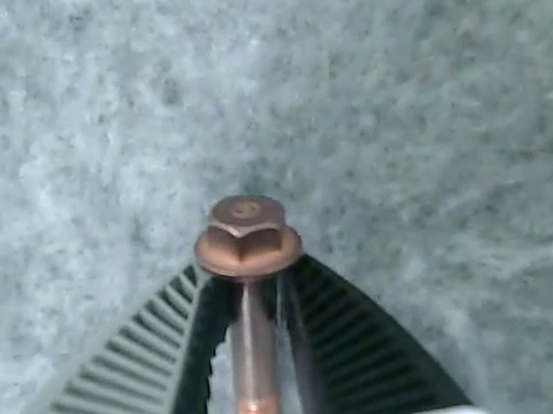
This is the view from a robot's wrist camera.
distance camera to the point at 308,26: 12.5 centimeters
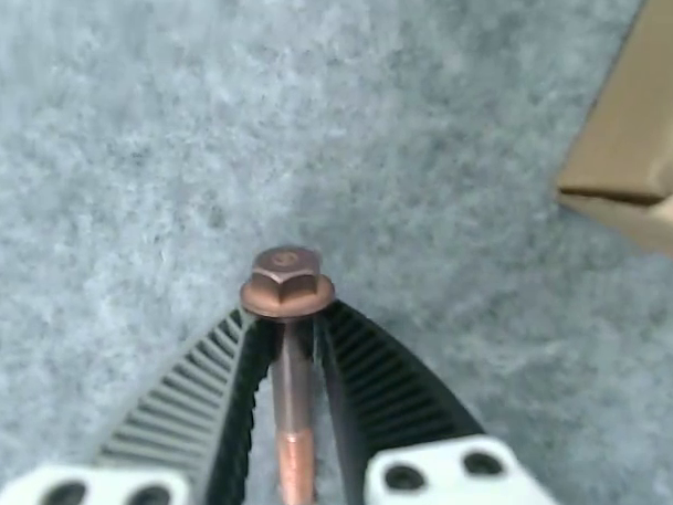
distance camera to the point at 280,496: 14.5 centimeters
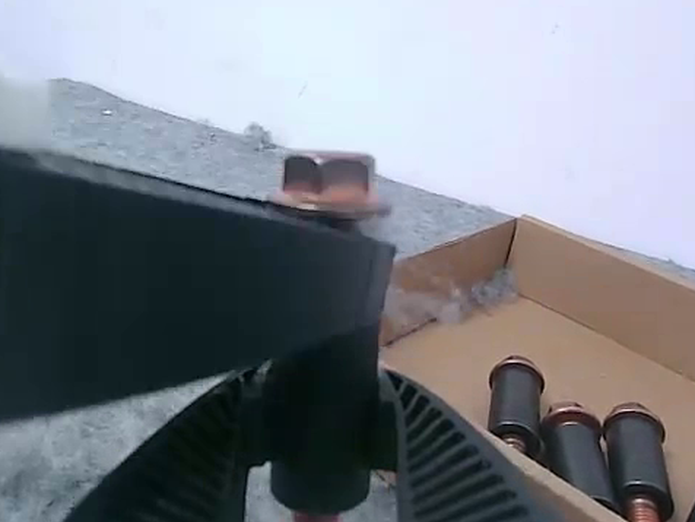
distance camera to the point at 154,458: 9.8 centimeters
